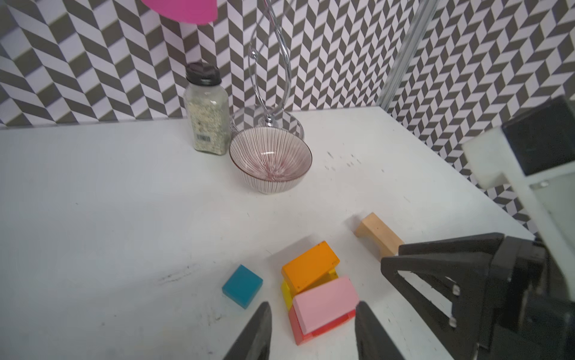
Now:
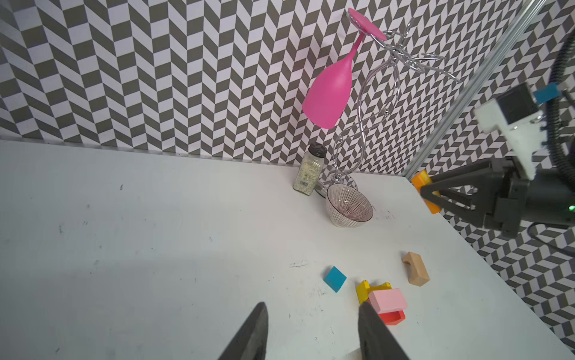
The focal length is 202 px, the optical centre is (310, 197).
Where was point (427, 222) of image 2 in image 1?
[406, 161]
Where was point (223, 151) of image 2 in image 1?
[72, 112]
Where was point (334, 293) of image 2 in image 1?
[242, 310]
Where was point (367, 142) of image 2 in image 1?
[312, 61]
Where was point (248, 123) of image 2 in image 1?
[87, 53]
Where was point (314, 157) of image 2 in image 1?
[202, 88]
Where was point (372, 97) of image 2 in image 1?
out of view
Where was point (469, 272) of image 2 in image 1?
[464, 217]
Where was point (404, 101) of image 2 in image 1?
out of view
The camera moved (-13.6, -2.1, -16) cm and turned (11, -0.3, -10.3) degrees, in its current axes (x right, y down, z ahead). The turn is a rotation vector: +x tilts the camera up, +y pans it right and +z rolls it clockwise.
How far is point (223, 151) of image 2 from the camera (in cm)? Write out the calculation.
In image 1: (72, 112)
Lens distortion: small
Without the rotation = (72, 112) rotated by (-11, 0.3, 10.3) degrees = (106, 118)
Parallax in x = 106 - 223 = -117 px
Pixels from centre = 106 - 310 = -204 px
Depth = (focal length * move right - pixels from centre * move ahead) / parallax = (202 * (-13.6) - (-204) * (-16)) / (-117) = (-2747.2 - 3264) / (-117) = -6011.2 / (-117) = 51.4 cm
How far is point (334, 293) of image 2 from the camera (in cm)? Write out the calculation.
In image 1: (242, 310)
Lens distortion: small, but non-square pixels can throw off triangulation
Estimated depth ≈ 34.8 cm
